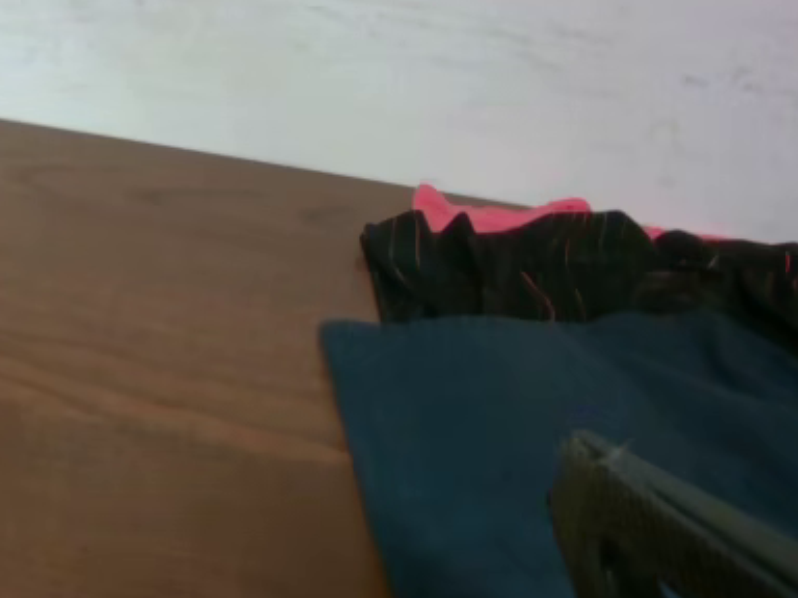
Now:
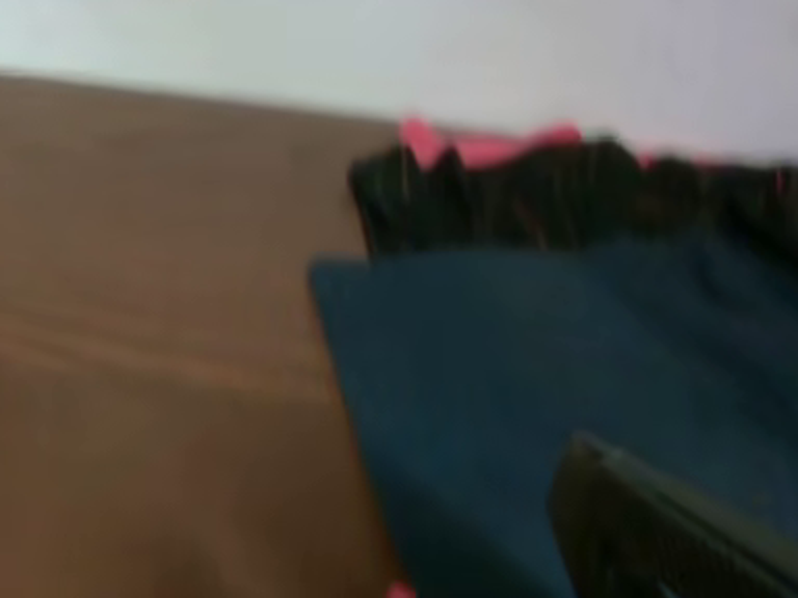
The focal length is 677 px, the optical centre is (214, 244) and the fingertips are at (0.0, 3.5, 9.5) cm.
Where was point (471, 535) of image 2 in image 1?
out of view
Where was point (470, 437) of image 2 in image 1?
[479, 505]
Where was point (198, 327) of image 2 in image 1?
[209, 381]
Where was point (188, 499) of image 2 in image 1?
[194, 556]
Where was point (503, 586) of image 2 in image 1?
out of view
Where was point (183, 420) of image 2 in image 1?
[192, 475]
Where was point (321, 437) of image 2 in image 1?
[329, 499]
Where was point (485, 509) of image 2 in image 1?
[494, 581]
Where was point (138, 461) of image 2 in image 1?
[145, 515]
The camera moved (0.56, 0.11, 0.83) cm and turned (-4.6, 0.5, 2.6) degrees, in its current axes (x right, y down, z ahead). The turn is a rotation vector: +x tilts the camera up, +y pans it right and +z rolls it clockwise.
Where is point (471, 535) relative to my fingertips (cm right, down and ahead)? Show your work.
Same point in image 1: out of view, so can't triangulate
Depth by eye ≈ 25.3 cm
Right of the camera ≈ 9.7 cm
Down from the camera ≈ 11.0 cm
Offset = (right, down, depth) − fingertips = (9.7, 11.0, 25.3) − (0.0, 3.5, 9.5) = (9.7, 7.5, 15.8) cm
Between the fingers? no
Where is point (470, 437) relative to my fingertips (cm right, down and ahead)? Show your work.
Same point in image 1: (479, 505)
Lens distortion: small
Corrected for the turn = (479, 505) rotated by (4.6, -0.5, -2.6) degrees = (475, 432)
Disparity in x = 475 − 470 = 5 px, too small to triangulate
Depth by eye ≈ 29.5 cm
Right of the camera ≈ 11.3 cm
Down from the camera ≈ 8.5 cm
Offset = (right, down, depth) − fingertips = (11.3, 8.5, 29.5) − (0.0, 3.5, 9.5) = (11.3, 5.0, 20.0) cm
Between the fingers? no
